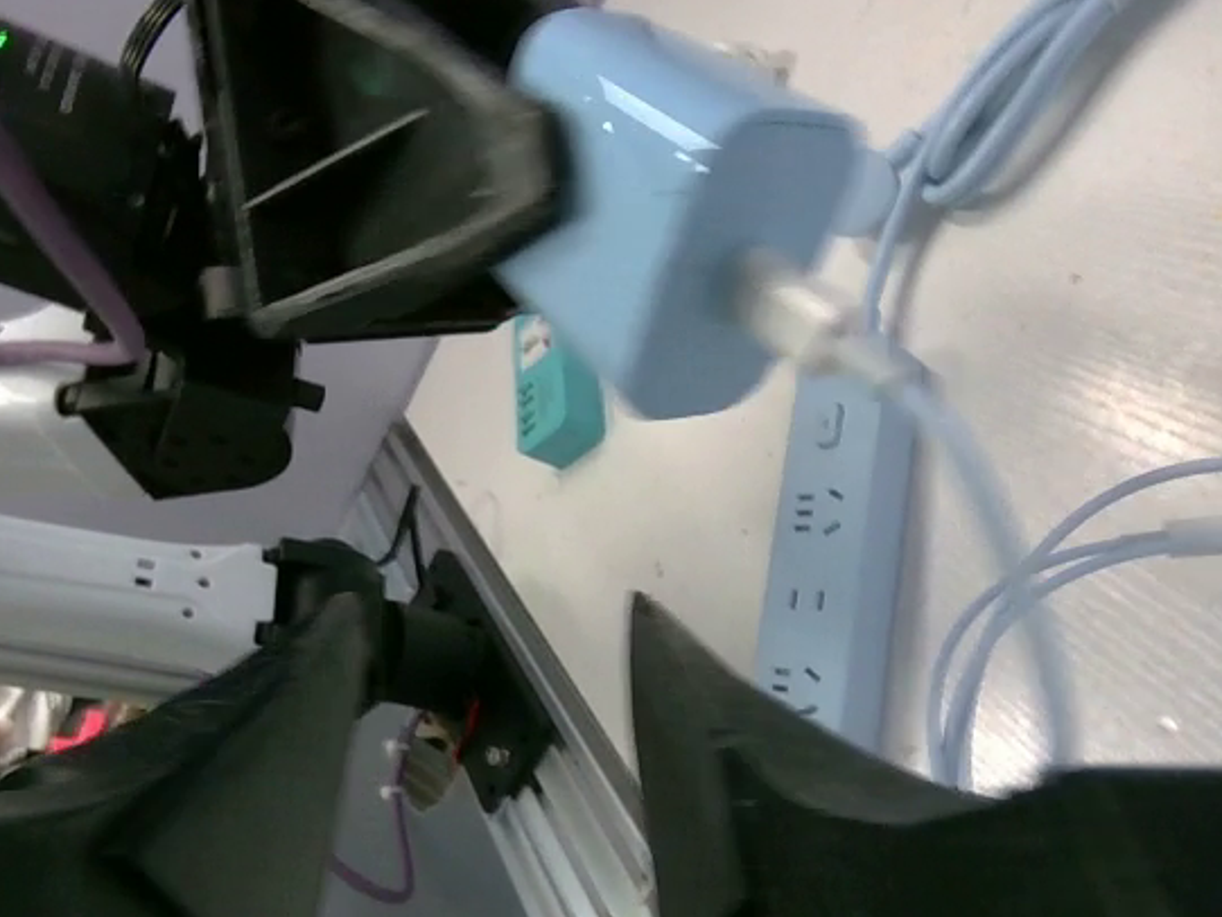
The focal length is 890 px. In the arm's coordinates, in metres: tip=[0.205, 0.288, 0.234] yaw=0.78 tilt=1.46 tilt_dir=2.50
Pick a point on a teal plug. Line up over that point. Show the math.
Teal plug: at (559, 391)
Spot straight below the gripper: (1123, 781)
Error right in the image ≈ -0.223 m
Error up in the image ≈ 0.259 m
Image right, in the arm's axes = (cos(yaw), sin(yaw)) = (cos(0.78), sin(0.78)) = (0.711, 0.703)
Image up, in the arm's axes = (-sin(yaw), cos(yaw)) = (-0.703, 0.711)
Move = error right × image right + error up × image up = -0.223 × (0.711, 0.703) + 0.259 × (-0.703, 0.711) = (-0.341, 0.027) m
New position = tip + move = (0.205, 0.288) + (-0.341, 0.027) = (-0.136, 0.315) m
Length of the move = √((-0.341)² + 0.027²) = 0.342 m
Lined up before the move (within 0.02 m)? 0.342 ≥ 0.02, so no
